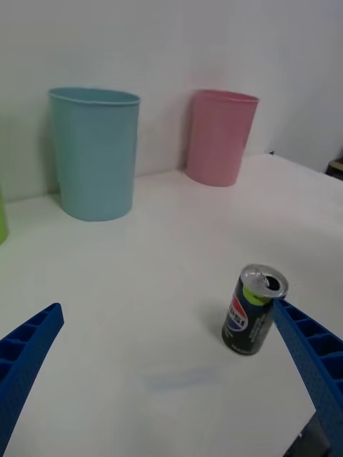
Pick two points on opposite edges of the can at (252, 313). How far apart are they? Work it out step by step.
Physical span ≈ 11.3 cm
Opposite edges: (238, 353), (269, 267)
Apparent span = sqrt((269 - 238)^2 + (353 - 267)^2) = 91 px
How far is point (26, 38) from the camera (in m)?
0.48
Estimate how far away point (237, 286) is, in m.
0.32
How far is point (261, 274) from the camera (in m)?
0.31
